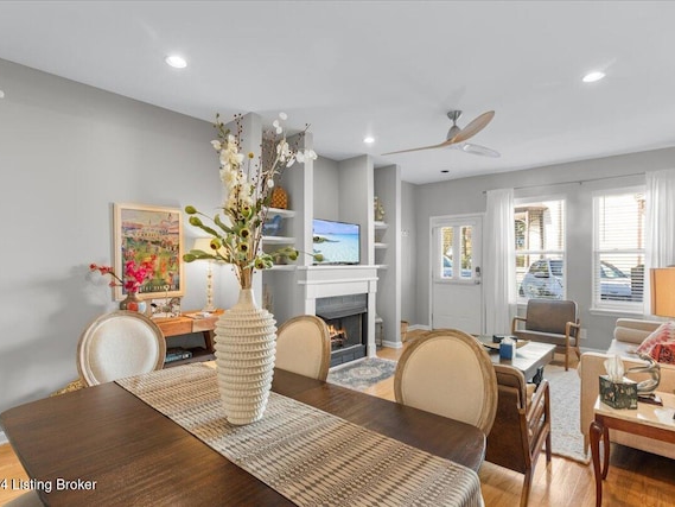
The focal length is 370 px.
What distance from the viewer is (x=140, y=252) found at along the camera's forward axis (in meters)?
3.33

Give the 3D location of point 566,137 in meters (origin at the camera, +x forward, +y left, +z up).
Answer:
(4.24, -2.62, 1.33)

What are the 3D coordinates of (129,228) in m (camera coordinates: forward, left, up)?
(3.28, 1.80, 0.22)

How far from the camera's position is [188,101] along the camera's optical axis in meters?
3.35

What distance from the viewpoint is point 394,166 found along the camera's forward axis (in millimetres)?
5554

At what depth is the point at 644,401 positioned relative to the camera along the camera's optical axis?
1.98 m

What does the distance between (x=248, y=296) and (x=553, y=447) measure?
8.31ft

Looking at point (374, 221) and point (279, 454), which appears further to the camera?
point (374, 221)

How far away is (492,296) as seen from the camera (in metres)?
5.79

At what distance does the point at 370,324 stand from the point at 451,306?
212cm

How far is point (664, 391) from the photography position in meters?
2.23

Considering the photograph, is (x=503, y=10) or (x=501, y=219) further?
(x=501, y=219)

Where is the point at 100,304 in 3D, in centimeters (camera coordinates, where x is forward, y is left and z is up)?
(313, 197, -42)

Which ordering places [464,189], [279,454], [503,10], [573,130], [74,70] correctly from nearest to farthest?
[279,454]
[503,10]
[74,70]
[573,130]
[464,189]

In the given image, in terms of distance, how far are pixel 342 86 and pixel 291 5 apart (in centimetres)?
101

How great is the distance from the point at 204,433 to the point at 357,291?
3697 mm

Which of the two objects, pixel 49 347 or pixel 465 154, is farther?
pixel 465 154

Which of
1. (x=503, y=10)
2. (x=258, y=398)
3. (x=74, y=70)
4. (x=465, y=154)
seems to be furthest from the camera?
(x=465, y=154)

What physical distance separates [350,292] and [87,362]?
3194 mm

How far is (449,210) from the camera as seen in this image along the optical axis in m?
6.50

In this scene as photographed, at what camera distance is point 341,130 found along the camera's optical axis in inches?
159

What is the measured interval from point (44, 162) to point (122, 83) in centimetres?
85

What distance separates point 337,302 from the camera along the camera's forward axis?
15.0 feet
